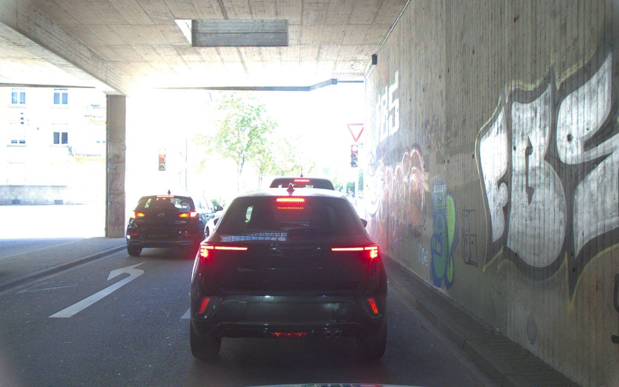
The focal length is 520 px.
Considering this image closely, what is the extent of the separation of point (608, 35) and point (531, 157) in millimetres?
1365

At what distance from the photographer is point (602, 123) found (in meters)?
3.76

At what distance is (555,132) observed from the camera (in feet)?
14.7

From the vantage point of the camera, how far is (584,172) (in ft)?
13.2

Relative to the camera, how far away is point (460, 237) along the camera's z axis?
692 cm

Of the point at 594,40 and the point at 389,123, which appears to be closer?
the point at 594,40

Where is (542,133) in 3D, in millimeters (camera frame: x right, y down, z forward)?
(2038, -484, 4647)

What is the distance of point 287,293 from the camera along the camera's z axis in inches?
164

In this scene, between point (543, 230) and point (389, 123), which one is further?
point (389, 123)

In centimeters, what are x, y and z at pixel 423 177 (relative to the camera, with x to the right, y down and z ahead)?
(186, -21, 888)

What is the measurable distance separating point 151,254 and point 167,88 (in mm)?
7336

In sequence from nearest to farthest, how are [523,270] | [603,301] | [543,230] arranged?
[603,301] < [543,230] < [523,270]

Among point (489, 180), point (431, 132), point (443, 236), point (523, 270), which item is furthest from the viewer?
point (431, 132)

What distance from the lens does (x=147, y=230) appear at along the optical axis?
11507 mm

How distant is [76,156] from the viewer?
45926 mm

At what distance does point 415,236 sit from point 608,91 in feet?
19.5

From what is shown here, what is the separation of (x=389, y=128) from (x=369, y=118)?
3080 millimetres

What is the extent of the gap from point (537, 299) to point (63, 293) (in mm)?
6516

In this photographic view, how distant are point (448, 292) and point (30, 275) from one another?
684 centimetres

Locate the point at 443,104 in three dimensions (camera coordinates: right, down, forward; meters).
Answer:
(1.91, -1.21, 7.69)

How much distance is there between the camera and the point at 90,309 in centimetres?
662

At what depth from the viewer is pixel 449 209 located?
7.40 metres

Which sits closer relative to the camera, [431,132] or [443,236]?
[443,236]
